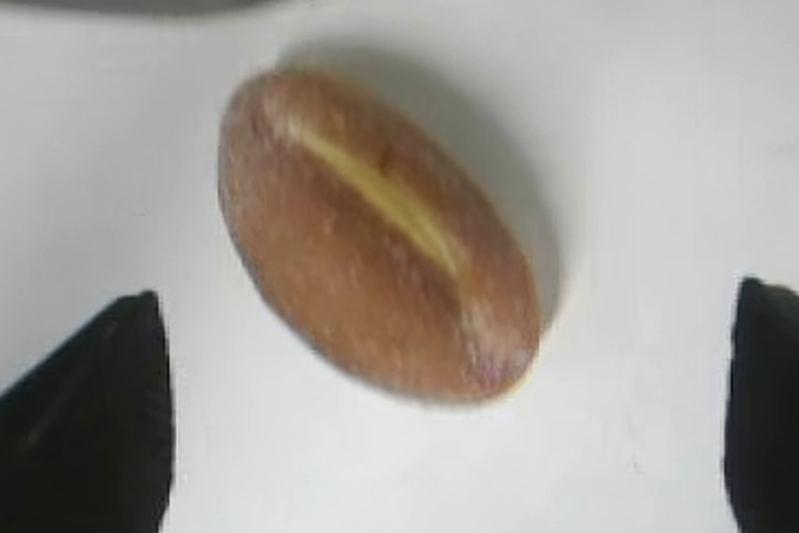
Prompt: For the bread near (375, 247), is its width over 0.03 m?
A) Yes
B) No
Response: A

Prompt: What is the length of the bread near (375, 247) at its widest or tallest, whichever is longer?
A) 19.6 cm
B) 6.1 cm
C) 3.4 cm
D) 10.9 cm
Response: D

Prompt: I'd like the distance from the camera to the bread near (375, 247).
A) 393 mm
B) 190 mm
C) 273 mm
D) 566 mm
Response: C

